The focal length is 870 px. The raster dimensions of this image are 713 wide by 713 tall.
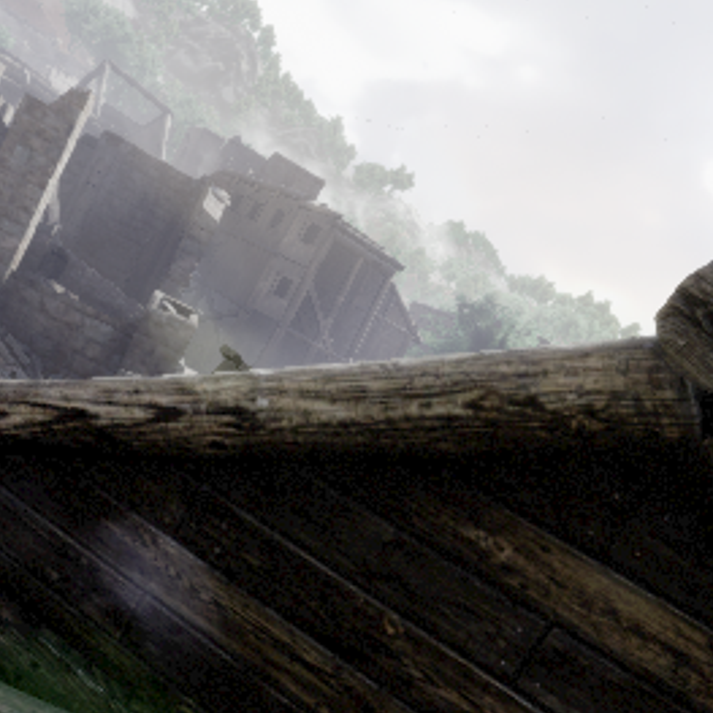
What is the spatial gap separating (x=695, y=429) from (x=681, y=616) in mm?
700

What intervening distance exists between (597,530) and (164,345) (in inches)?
735

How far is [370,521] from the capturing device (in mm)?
3565

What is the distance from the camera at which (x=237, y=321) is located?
41816 mm

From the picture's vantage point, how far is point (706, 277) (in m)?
3.02

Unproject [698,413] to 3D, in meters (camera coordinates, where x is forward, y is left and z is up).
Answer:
(3.07, -1.06, -0.20)

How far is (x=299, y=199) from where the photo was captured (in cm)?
4219

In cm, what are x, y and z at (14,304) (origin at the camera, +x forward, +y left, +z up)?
(2040, 841, 129)

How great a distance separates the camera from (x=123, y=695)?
3815 mm

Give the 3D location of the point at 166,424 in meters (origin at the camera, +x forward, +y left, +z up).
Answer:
(3.65, 0.82, -0.29)

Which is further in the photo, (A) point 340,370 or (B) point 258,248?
(B) point 258,248

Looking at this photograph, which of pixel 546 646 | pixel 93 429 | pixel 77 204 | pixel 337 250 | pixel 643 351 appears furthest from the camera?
pixel 337 250

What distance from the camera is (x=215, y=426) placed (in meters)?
3.58

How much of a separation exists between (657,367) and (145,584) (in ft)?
7.51

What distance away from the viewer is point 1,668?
3811 mm

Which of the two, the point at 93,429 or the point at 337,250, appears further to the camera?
the point at 337,250

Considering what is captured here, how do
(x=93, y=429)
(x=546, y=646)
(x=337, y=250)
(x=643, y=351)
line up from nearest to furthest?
(x=643, y=351) < (x=546, y=646) < (x=93, y=429) < (x=337, y=250)

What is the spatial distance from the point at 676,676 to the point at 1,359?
18446 mm

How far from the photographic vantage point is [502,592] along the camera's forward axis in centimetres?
342

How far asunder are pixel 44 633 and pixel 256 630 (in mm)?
1118

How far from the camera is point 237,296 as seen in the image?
4276cm

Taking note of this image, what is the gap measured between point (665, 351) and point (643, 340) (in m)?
0.21
